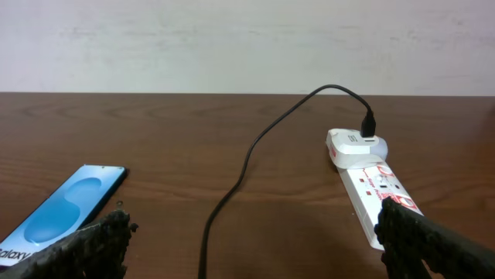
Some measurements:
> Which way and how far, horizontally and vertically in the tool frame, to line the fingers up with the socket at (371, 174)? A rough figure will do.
right: 16 cm, then down: 10 cm
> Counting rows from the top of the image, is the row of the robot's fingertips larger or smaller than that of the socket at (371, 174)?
larger
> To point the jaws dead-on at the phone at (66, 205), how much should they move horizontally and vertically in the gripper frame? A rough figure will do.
left: 22 cm, then down: 13 cm
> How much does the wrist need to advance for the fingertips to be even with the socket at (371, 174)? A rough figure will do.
20 cm
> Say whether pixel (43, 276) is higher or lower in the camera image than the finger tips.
lower
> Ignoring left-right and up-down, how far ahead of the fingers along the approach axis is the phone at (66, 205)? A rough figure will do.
17 cm
